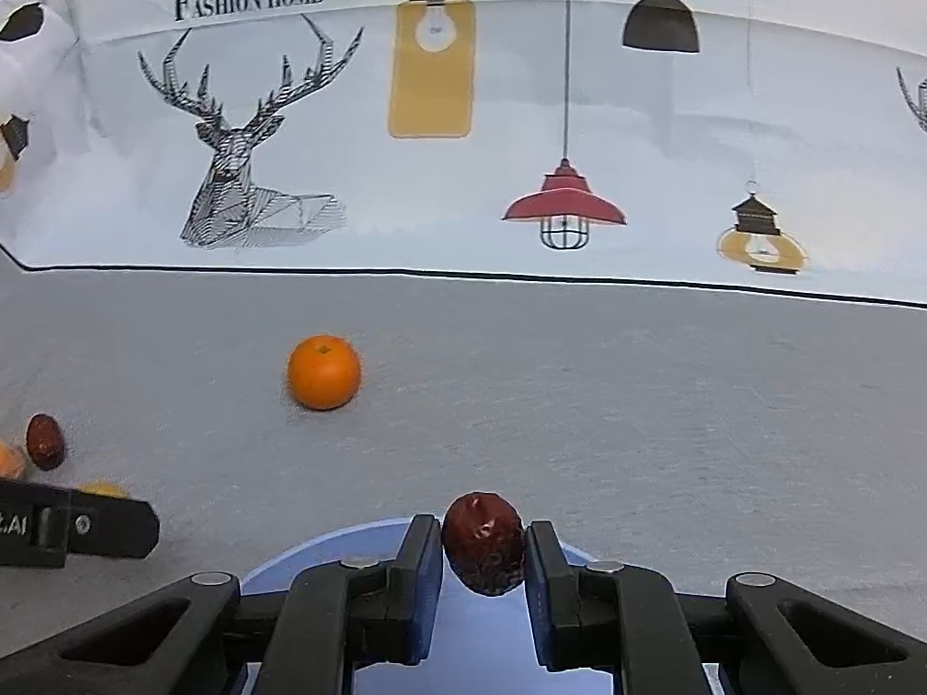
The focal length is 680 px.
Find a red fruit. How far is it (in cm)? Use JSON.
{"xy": [482, 528], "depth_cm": 14.5}
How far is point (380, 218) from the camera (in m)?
0.461
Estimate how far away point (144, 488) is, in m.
0.303
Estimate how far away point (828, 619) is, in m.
0.078
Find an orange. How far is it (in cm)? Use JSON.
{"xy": [320, 363], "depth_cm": 33.4}
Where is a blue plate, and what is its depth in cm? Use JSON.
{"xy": [482, 671], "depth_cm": 23.6}
